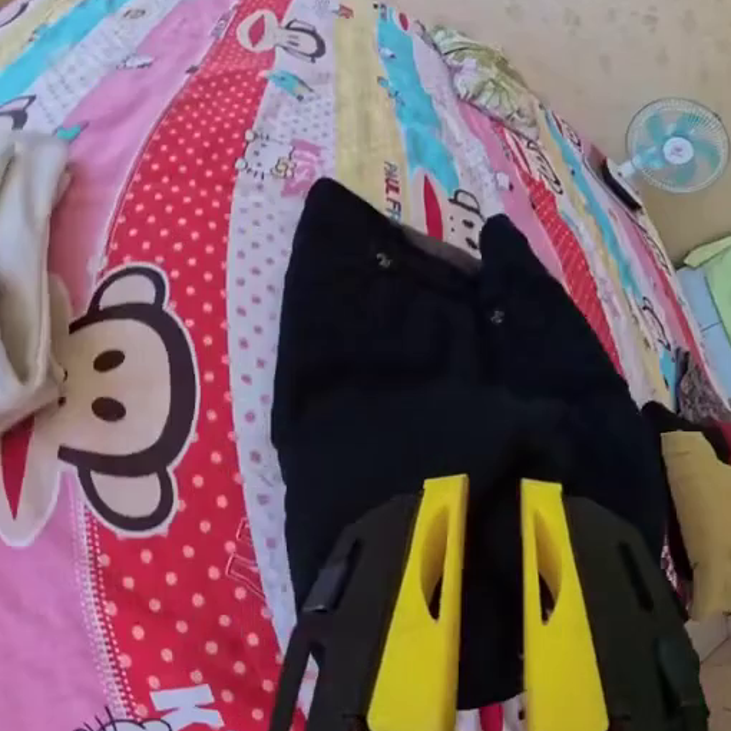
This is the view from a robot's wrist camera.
Input: Tell me the distance between the camera and pixel [585, 718].
A) 0.023 metres B) 0.040 metres
Output: B) 0.040 metres
Input: Between pixel [460, 131] and pixel [420, 242], what's closest to the camera?
A) pixel [420, 242] B) pixel [460, 131]
Output: A) pixel [420, 242]
Input: the depth at pixel [349, 317]?
A) 0.654 metres B) 0.339 metres
Output: B) 0.339 metres
Input: Distance between pixel [460, 131] and pixel [293, 191] please
A) 0.734 metres B) 0.459 metres C) 0.287 metres
Output: B) 0.459 metres
